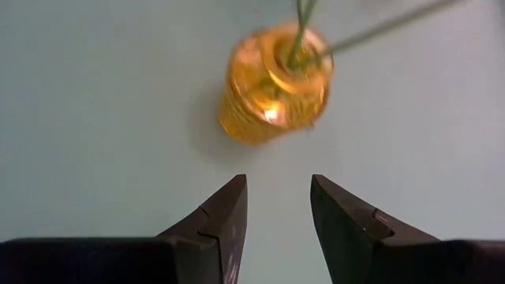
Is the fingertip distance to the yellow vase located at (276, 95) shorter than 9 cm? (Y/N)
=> Y.
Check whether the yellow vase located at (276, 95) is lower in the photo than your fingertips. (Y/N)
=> N.
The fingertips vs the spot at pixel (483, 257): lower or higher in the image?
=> Higher.
